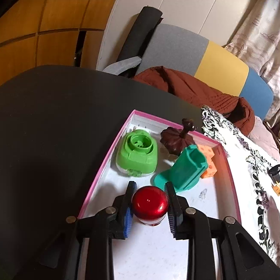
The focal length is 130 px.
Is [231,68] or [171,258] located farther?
[231,68]

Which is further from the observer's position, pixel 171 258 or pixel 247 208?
pixel 247 208

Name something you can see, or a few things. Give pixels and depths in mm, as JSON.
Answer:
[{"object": "dark table", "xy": [43, 129], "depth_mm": 184}, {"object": "pink-rimmed tray", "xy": [99, 180], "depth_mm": 136}, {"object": "orange block", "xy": [211, 166], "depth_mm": 191}]

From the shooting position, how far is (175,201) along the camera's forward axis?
0.273 ft

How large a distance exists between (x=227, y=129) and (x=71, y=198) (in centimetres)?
46.1

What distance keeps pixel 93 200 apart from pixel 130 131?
0.429 ft

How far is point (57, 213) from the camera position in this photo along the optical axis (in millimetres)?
109

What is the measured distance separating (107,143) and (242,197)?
0.274m

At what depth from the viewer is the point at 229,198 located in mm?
154

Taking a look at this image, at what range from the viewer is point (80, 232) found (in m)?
0.059

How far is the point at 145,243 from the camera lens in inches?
4.27

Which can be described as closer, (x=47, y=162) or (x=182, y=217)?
(x=182, y=217)

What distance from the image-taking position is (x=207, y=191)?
0.176 m

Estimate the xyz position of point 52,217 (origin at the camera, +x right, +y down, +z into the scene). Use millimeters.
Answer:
(-100, 81, 104)

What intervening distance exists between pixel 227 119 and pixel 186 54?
51.1 centimetres

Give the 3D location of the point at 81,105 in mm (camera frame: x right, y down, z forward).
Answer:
(-123, -75, 253)

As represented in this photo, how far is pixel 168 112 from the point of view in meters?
0.317

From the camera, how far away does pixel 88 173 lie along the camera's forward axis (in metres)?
0.156
